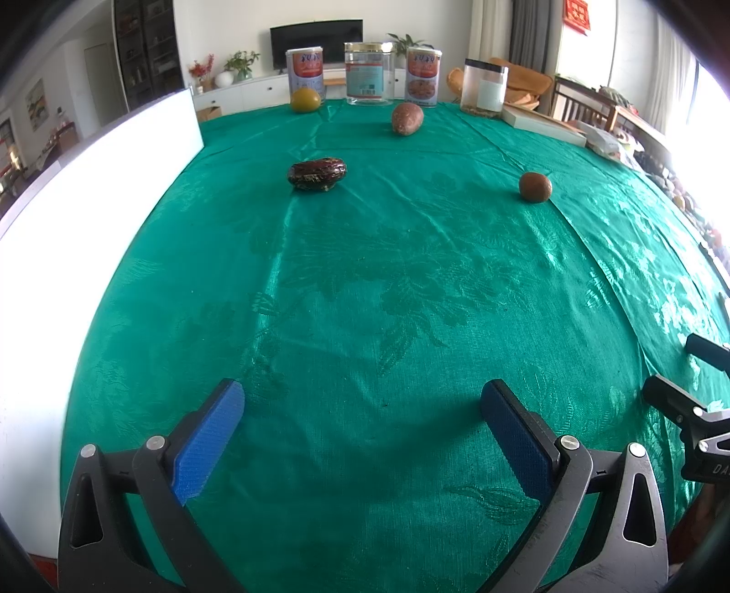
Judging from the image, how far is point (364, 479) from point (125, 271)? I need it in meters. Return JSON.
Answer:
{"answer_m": 0.193}
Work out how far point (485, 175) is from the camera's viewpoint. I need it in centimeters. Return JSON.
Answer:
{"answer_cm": 21.2}
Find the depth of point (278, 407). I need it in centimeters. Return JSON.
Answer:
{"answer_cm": 9.6}
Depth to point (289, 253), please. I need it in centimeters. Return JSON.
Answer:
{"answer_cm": 14.7}
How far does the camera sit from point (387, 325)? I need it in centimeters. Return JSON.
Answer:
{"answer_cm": 11.9}
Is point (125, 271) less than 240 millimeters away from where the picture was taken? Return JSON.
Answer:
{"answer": true}
